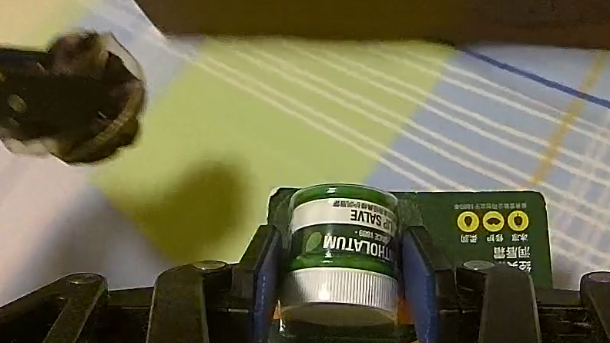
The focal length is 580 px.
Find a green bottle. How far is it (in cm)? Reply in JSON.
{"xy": [341, 280], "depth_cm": 11.8}
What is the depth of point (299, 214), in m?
0.130
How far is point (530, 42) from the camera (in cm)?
27.0
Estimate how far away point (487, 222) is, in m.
0.152
